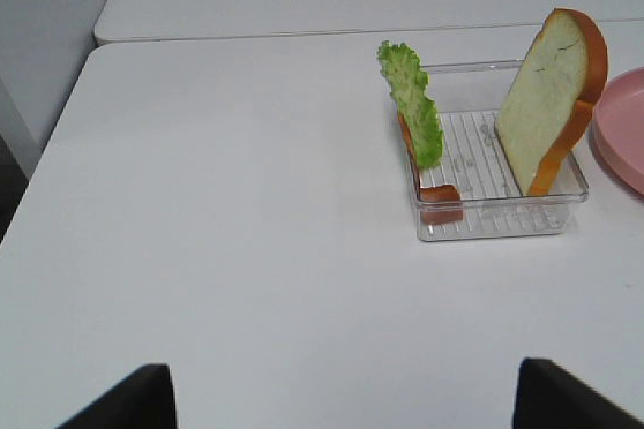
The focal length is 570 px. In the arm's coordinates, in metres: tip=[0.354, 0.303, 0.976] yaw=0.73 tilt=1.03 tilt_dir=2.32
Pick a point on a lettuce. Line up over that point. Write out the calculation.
Lettuce: at (403, 72)
Where the gripper would land: below the picture
Gap right in the picture ~ 0.053 m
Gap up in the picture ~ 0.387 m
Picture right, in the arm's axes = (cos(yaw), sin(yaw)) = (cos(0.73), sin(0.73)) = (0.745, 0.667)
Picture up, in the arm's axes = (-sin(yaw), cos(yaw)) = (-0.667, 0.745)
Move = gap right * picture right + gap up * picture up = 0.053 * (0.745, 0.667) + 0.387 * (-0.667, 0.745) = (-0.219, 0.324) m
Target = tip + move = (0.354, 0.303) + (-0.219, 0.324) = (0.135, 0.627) m
Length of the move = sqrt((-0.219)**2 + 0.324**2) = 0.391 m
Lined up to begin with (within 0.02 m)? 0.391 >= 0.02, so no
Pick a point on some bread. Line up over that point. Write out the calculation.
Bread: at (544, 118)
Where the gripper would land: below the picture
Gap right in the picture ~ 0.163 m
Gap up in the picture ~ 0.325 m
Picture right, in the arm's axes = (cos(yaw), sin(yaw)) = (cos(0.73), sin(0.73)) = (0.745, 0.667)
Picture up, in the arm's axes = (-sin(yaw), cos(yaw)) = (-0.667, 0.745)
Move = gap right * picture right + gap up * picture up = 0.163 * (0.745, 0.667) + 0.325 * (-0.667, 0.745) = (-0.095, 0.351) m
Target = tip + move = (0.354, 0.303) + (-0.095, 0.351) = (0.259, 0.654) m
Length of the move = sqrt((-0.095)**2 + 0.351**2) = 0.364 m
Lined up to begin with (within 0.02 m)? 0.364 >= 0.02, so no
